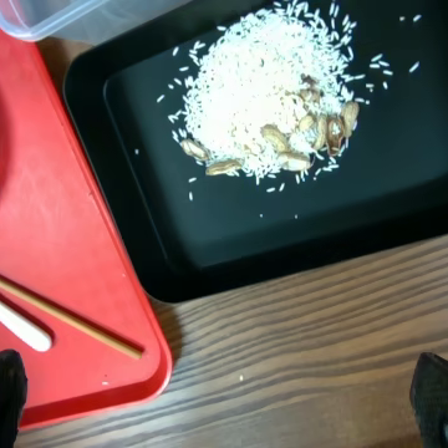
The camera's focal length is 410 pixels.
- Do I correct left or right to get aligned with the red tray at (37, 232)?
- left
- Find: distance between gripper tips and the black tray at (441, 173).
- approx. 24.8 cm
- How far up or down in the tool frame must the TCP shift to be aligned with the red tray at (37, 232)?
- down by 8.2 cm
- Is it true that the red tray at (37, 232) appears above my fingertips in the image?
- yes
